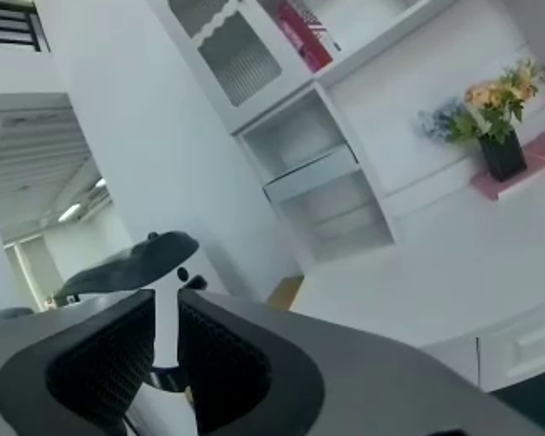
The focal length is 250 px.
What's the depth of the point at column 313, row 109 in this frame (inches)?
The point at column 313, row 109 sits about 35.1 inches away.
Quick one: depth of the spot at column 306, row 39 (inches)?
Somewhere near 26.1 inches.
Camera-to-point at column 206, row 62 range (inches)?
Looks like 27.3 inches.
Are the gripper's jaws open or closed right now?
The gripper looks slightly open, with a narrow gap between its jaws.
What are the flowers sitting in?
The flowers are in a dark vase.
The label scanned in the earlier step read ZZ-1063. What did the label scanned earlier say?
ZZ-1063
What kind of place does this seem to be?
An indoor room with white cabinets
